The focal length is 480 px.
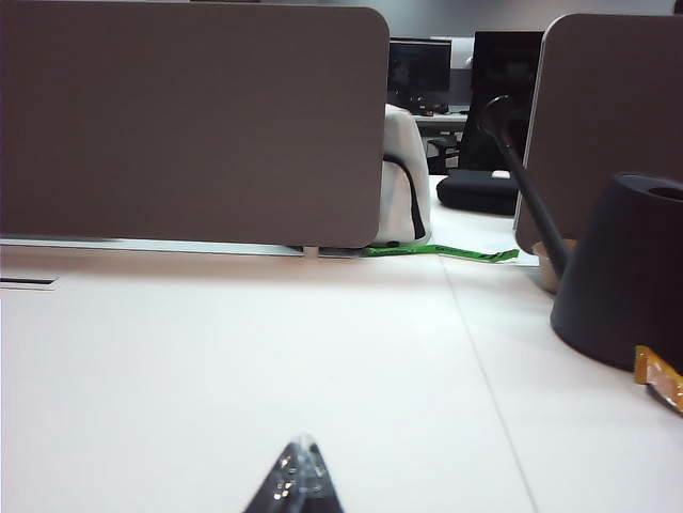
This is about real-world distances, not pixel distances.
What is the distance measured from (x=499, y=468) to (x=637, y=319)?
0.218 meters

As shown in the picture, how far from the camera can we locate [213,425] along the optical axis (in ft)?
1.264

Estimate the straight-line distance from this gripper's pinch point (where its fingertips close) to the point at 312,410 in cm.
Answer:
32.5

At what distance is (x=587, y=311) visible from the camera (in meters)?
0.499

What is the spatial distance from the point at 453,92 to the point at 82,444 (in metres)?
4.099

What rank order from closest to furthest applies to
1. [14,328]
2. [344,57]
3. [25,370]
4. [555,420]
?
1. [555,420]
2. [25,370]
3. [14,328]
4. [344,57]

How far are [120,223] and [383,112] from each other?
0.424m

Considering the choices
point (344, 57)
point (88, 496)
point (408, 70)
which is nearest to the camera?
point (88, 496)

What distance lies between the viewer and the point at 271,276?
0.676 metres

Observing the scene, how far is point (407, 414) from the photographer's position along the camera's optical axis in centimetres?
40.6

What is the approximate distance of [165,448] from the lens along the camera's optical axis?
36.1cm

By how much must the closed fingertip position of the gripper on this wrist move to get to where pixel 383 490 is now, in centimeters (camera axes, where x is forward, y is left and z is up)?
(23.5, -3.3, -12.2)

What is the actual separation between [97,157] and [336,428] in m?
0.540

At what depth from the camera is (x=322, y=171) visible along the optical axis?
0.694 meters

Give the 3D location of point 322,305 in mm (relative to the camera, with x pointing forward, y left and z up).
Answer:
(596, 31, -62)

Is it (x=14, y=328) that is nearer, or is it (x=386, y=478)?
(x=386, y=478)

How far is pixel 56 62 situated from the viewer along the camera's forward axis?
647 mm

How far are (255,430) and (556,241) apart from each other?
1.392ft

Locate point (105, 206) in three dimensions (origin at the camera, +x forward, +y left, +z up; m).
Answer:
(0.724, 0.360, 0.071)

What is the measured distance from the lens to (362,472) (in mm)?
344

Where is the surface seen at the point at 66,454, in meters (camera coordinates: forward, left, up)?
(0.351, 0.203, -0.144)

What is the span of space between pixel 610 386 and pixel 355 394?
239mm

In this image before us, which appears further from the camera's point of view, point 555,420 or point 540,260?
point 540,260

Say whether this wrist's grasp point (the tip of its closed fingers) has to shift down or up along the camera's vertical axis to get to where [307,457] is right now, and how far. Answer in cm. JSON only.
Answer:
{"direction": "down", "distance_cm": 11.1}

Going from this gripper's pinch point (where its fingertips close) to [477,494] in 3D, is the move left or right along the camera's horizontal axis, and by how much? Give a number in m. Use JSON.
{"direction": "right", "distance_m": 0.097}

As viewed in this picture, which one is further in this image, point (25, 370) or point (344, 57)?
point (344, 57)

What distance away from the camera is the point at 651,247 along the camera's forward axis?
0.448 m
